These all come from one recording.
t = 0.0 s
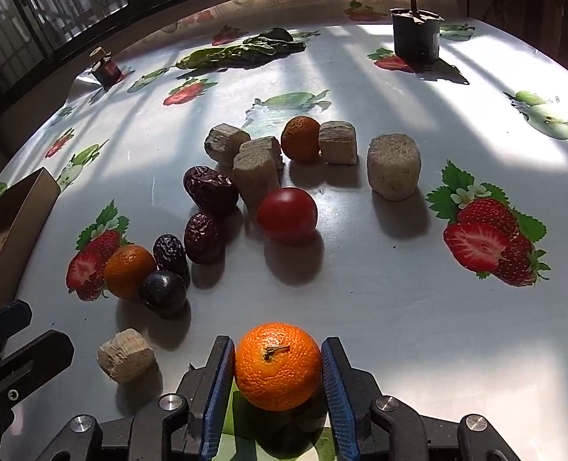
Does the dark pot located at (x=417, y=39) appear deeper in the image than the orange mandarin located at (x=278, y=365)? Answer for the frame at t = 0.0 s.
Yes
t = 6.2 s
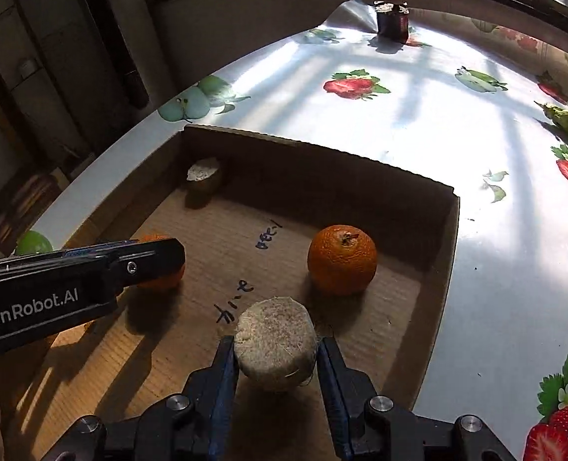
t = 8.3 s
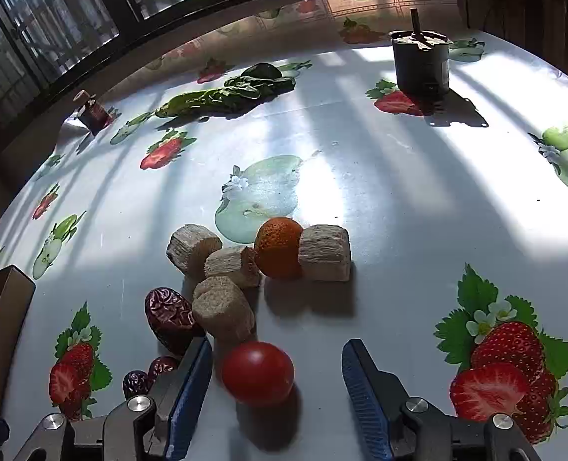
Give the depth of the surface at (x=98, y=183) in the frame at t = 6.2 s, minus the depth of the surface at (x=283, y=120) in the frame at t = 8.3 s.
-5.4 cm
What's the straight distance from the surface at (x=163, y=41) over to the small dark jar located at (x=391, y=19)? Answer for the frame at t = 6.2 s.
About 173.4 cm
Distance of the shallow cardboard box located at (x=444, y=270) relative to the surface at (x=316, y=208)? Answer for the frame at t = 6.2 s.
About 9.3 cm
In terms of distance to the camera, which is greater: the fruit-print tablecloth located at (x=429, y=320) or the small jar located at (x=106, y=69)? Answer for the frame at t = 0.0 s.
The small jar
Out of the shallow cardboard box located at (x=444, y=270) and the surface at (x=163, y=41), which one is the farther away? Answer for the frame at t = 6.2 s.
The surface at (x=163, y=41)
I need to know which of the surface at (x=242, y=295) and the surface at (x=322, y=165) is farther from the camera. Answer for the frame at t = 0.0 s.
The surface at (x=322, y=165)
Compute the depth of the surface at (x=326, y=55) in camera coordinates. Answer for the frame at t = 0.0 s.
About 34.4 cm
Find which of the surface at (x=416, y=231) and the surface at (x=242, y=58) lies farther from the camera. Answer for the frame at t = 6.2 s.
The surface at (x=242, y=58)
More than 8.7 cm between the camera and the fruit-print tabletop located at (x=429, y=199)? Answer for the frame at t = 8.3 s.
Yes
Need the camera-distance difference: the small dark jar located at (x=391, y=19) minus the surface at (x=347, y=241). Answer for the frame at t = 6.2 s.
About 26.7 cm
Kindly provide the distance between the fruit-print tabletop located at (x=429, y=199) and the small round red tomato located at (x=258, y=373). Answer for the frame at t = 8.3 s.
About 14.3 cm
